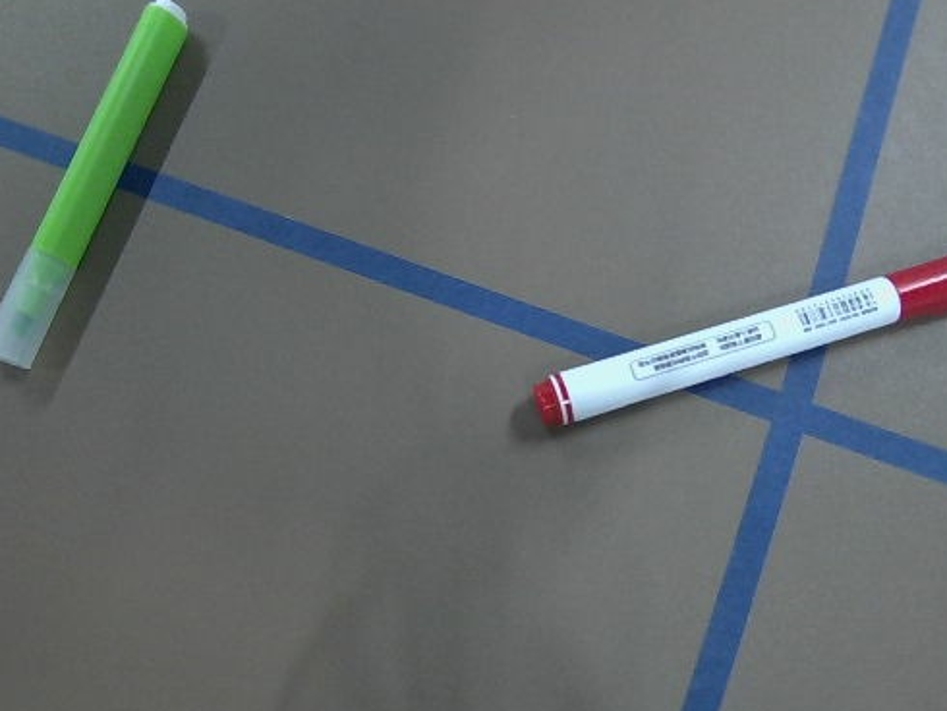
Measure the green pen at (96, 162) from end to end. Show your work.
Real size ~ 13.2 cm
Endpoints: (3, 360), (173, 2)
Size in pixels = sqrt((173 - 3)**2 + (360 - 2)**2) = 396 px
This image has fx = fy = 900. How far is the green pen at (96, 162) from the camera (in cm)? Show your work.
Depth = focal length * real size / size in pixels = 900 * 13.2 / 396 = 30.0 cm
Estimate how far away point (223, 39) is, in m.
0.313
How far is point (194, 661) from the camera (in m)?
0.261
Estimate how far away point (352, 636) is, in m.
0.261
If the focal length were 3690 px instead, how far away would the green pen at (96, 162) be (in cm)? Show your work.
Depth = focal length * real size / size in pixels = 3690 * 13.2 / 396 = 123.0 cm
